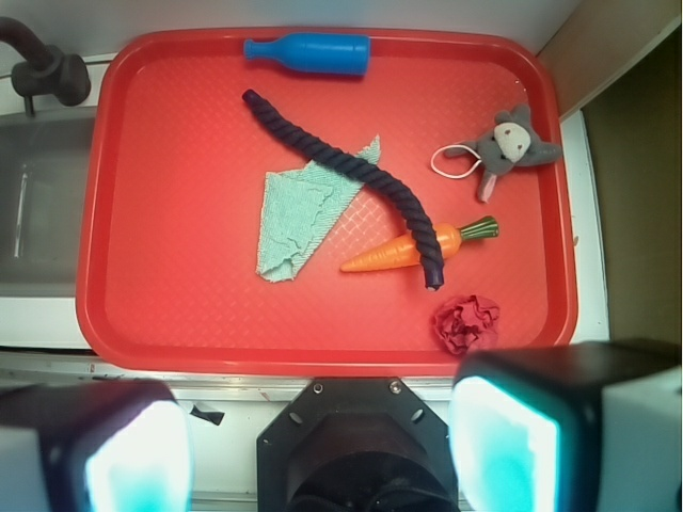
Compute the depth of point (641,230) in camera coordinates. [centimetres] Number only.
26.6
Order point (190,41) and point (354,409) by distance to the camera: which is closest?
point (354,409)
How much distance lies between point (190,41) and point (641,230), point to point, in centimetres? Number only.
42.2
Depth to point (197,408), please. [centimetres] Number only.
27.9
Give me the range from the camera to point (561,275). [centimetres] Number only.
28.8
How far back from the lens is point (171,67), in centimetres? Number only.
31.6
